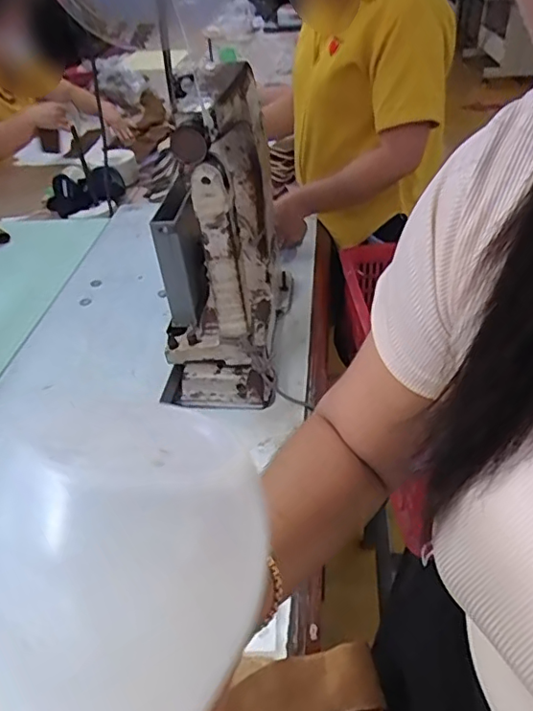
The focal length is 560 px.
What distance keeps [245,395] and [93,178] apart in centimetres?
87.8

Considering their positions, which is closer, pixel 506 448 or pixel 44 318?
pixel 506 448

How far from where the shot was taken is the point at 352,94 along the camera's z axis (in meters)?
1.05

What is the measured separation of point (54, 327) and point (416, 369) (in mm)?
855

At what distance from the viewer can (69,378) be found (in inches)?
35.43

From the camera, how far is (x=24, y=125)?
179.7 centimetres

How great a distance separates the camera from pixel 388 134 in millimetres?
1027

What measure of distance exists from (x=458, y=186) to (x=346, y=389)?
0.17 meters

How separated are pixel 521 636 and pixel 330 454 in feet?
0.47

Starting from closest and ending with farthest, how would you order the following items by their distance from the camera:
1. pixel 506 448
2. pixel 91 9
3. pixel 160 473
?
pixel 506 448 → pixel 91 9 → pixel 160 473

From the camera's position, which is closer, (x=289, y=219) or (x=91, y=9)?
(x=91, y=9)

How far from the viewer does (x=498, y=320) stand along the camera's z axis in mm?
221

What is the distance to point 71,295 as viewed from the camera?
43.23 inches

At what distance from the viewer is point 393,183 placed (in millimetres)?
1106

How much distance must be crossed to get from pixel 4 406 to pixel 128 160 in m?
0.94

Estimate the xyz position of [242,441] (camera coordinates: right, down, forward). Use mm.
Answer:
(-34, 119, 774)

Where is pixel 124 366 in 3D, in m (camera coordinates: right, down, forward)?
(-0.232, 0.018, 0.914)

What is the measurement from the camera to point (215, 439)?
2.557ft

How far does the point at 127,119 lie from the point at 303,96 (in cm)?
104.5

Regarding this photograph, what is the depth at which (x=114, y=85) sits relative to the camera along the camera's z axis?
6.634 ft

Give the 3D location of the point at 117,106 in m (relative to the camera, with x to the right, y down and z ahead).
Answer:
(-0.514, -0.858, 1.931)

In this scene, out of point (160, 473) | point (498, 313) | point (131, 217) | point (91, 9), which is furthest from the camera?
point (131, 217)

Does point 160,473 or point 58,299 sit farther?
point 58,299
